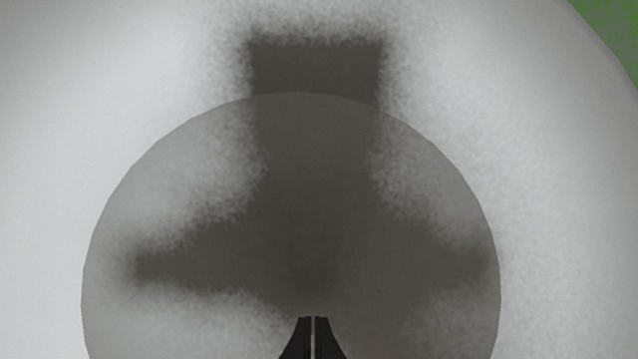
(1) How much does the wrist need to advance for the fingertips to be even with the plate seen at (315, 179)?
Solution: 1.1 cm
(2) What's the horizontal offset of the plate seen at (315, 179) from the tool tip in this view?
Solution: Right by 0.1 cm
(3) How far is the fingertip position from the spot at pixel (191, 219)?
A. 3.1 cm
B. 9.7 cm
C. 5.4 cm
D. 17.2 cm
Solution: C. 5.4 cm
(4) how far is the spot at pixel (337, 128) off the gripper centerline, left or right?
Solution: Right by 0.9 cm
(5) If I want the fingers aimed exactly at the spot at pixel (296, 202), how do I shift them without going forward?
A. left by 0.6 cm, down by 3.9 cm
B. left by 0.6 cm, up by 3.9 cm
Solution: B. left by 0.6 cm, up by 3.9 cm
